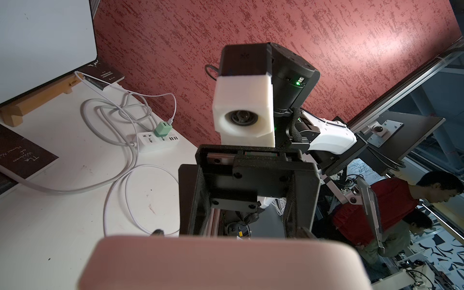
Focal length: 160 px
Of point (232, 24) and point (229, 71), point (229, 71) is lower.
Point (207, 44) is 31.6 cm above the table.
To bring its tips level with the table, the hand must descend 30.6 cm.
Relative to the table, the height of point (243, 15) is 46.4 cm.
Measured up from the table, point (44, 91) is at 5.5 cm.
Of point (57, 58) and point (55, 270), point (55, 270) is lower.
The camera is 37.3 cm above the table.
